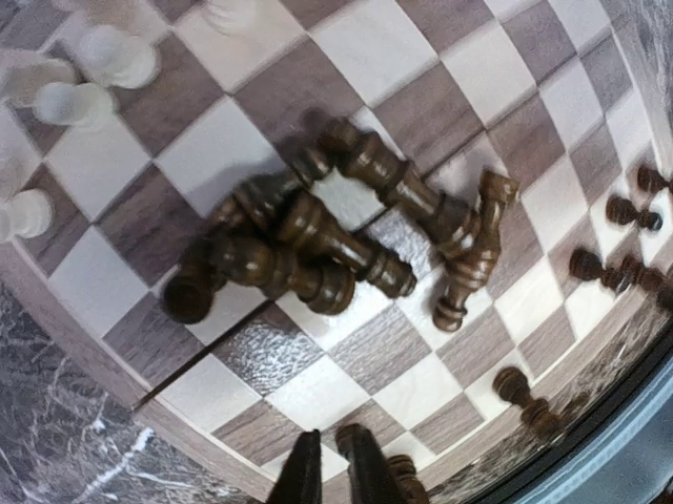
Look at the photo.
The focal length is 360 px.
Q1. Looking at this photo, is pixel (611, 225) or pixel (230, 17) farther from where the picture was taken?
A1. The farther one is pixel (611, 225).

Q2. Which is closest to the camera between pixel (73, 223) and pixel (156, 470)?
A2. It's pixel (73, 223).

Q3. Distance of pixel (359, 217) from the lens? Answer in cm.
A3. That's 11.4 centimeters.

